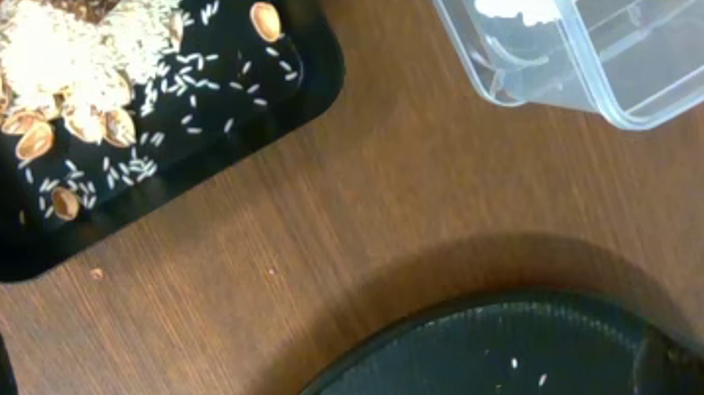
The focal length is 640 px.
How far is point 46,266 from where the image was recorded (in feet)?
0.931

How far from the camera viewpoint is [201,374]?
0.339m

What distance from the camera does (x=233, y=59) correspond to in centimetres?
31.3

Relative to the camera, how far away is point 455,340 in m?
0.376

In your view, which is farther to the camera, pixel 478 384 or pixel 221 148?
pixel 478 384

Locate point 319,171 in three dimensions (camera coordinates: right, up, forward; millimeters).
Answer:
(-17, 14, 340)

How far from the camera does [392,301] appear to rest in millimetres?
366

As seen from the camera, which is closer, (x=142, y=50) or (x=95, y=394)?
(x=142, y=50)

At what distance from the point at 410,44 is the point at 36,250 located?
0.705 feet

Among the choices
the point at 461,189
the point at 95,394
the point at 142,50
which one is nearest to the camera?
the point at 142,50

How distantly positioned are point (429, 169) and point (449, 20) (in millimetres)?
83

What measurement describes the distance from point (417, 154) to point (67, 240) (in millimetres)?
185

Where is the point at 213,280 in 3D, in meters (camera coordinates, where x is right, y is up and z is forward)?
(-0.072, -0.042, 0.332)

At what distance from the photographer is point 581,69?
259 mm

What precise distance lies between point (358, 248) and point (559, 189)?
5.11 inches

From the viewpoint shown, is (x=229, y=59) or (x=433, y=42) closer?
(x=229, y=59)

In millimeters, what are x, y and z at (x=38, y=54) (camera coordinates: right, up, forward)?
(-140, 64, 275)

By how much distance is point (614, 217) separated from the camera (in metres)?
0.405

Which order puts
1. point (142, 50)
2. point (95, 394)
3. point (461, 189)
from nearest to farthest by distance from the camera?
point (142, 50)
point (95, 394)
point (461, 189)

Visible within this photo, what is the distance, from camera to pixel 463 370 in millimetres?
382

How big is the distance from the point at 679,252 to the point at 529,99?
0.164m

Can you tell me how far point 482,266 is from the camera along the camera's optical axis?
381mm

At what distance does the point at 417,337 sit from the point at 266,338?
0.085 m
